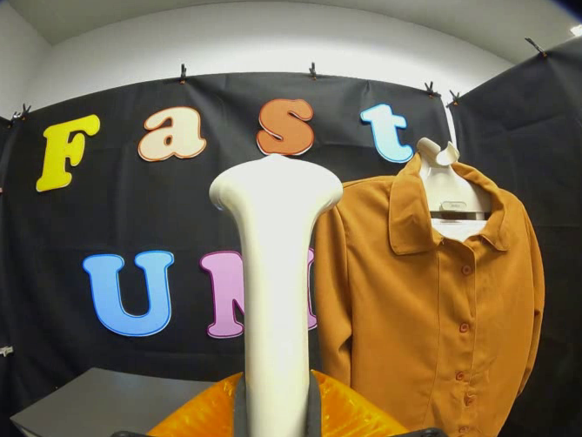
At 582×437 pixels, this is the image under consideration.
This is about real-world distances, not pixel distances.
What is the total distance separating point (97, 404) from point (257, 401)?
19.86 inches

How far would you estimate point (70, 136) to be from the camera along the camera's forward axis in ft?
2.576

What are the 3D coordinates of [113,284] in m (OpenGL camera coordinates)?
(-0.563, -0.224, -0.755)

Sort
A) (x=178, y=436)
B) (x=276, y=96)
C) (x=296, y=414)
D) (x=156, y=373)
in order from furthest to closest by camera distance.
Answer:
(x=276, y=96) > (x=156, y=373) > (x=296, y=414) > (x=178, y=436)

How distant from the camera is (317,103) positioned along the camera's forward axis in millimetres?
978

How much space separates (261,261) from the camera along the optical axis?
0.132 meters

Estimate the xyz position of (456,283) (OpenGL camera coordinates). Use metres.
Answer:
(0.240, -0.099, -0.351)

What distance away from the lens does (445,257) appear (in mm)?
360

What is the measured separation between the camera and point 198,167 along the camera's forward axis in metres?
0.866

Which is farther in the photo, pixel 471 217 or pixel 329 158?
pixel 329 158

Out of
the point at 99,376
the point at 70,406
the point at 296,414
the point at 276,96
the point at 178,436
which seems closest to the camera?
the point at 178,436

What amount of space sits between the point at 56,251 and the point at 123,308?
0.343 metres

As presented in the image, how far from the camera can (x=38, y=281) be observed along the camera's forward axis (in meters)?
0.690

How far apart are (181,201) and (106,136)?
16.33 inches

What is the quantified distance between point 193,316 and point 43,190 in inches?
30.30

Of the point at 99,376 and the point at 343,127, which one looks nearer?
the point at 99,376

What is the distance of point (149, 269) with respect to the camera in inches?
31.01

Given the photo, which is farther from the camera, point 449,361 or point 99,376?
point 99,376

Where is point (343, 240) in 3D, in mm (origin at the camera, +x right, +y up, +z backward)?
(69, -33, -373)

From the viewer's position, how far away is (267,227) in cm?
13.8

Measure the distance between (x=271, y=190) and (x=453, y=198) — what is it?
0.361 meters

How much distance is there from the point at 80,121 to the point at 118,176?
353 mm

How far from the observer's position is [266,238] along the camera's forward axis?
13.6 centimetres
